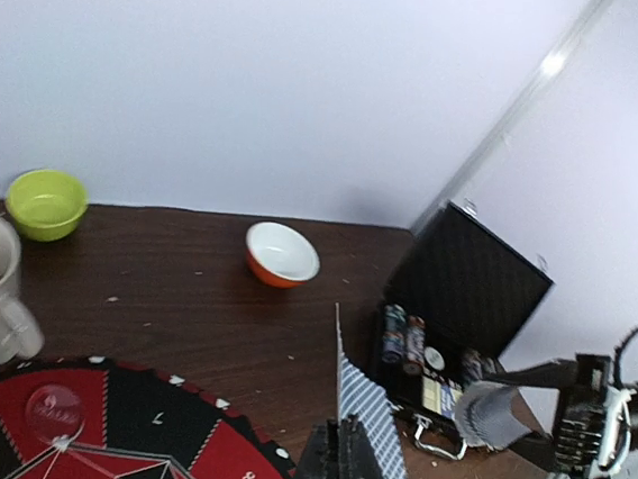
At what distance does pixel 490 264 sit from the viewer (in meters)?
0.649

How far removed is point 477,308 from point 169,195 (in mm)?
591

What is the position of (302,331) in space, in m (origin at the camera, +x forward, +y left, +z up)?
(0.555, 0.025, -0.137)

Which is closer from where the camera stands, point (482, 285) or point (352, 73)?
point (352, 73)

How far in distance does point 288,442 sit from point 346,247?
442 mm

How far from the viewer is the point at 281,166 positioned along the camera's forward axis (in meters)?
0.652

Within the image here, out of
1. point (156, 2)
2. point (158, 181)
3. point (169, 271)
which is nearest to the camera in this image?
point (156, 2)

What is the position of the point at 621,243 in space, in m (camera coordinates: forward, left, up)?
(0.611, -0.628, -0.007)

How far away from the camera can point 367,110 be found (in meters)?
0.646

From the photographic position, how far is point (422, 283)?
0.659 meters

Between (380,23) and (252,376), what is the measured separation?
54.4 centimetres

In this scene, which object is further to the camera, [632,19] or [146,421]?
[632,19]

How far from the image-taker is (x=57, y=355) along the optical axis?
13.11 inches

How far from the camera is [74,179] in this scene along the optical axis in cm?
45.2

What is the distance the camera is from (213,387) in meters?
0.416

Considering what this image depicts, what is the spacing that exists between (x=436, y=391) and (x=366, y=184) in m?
0.442

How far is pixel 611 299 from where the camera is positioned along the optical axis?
24.43 inches

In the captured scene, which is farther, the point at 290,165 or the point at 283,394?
the point at 290,165

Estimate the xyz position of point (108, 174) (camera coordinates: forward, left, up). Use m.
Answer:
(0.499, 0.314, 0.096)

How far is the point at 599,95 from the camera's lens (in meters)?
0.646

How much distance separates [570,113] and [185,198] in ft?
2.749

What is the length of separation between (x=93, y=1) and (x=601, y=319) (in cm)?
101.6

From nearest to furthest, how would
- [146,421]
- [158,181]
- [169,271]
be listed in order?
[146,421], [169,271], [158,181]
